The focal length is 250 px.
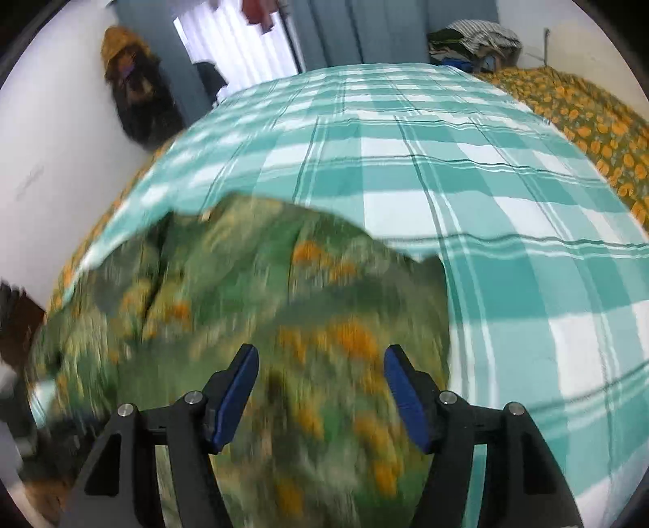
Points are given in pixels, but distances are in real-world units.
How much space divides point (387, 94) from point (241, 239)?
2.042 feet

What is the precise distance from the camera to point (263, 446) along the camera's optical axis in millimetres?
107

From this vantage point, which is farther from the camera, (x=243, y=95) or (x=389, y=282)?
(x=243, y=95)

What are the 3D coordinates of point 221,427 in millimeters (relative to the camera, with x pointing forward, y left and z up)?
(65, 31, -46)

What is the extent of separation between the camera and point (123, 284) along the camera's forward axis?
255 mm

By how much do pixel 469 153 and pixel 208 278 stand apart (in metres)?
0.393

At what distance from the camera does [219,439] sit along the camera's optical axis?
6.1 cm

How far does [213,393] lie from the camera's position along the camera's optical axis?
0.076 m

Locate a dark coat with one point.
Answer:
(130, 97)

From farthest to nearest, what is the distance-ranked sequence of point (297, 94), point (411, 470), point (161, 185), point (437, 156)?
point (297, 94), point (161, 185), point (437, 156), point (411, 470)

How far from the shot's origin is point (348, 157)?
33.8 cm

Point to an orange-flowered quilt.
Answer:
[587,122]

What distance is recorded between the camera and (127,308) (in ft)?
0.746

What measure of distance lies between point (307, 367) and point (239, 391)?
4.7 centimetres

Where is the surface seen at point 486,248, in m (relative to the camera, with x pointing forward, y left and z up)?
(0.198, -0.158, 0.030)

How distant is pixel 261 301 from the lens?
0.552 feet

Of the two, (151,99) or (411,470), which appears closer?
(411,470)

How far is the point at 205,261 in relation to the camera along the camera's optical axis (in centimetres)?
22.4

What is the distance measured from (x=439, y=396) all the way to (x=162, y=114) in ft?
7.616
